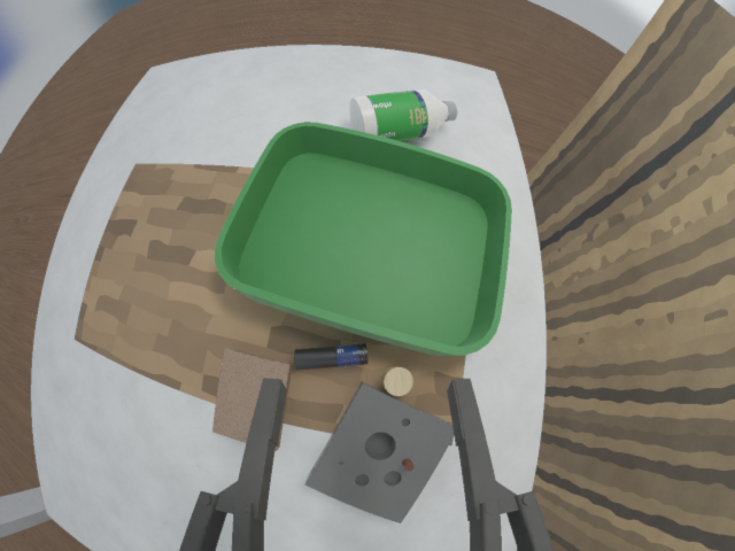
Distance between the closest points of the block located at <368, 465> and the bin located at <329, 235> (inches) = 1.8
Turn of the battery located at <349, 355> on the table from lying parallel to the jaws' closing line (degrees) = 6
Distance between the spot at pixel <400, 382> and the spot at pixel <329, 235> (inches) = 6.8
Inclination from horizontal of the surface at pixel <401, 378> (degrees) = 0
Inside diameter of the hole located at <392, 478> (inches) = 0.7
